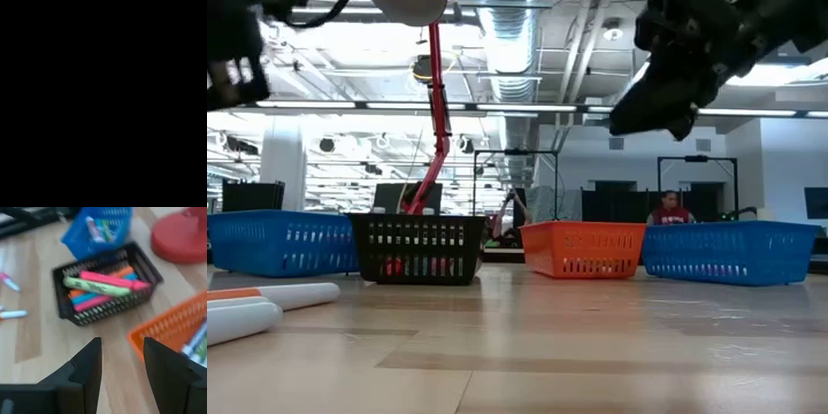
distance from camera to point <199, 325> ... 26.5 cm.
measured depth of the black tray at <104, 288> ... 29.5 cm.
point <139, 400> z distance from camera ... 22.5 cm.
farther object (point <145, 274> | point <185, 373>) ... Point <145, 274>.
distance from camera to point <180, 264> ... 34.1 cm.
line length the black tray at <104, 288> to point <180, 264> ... 15.6 cm.
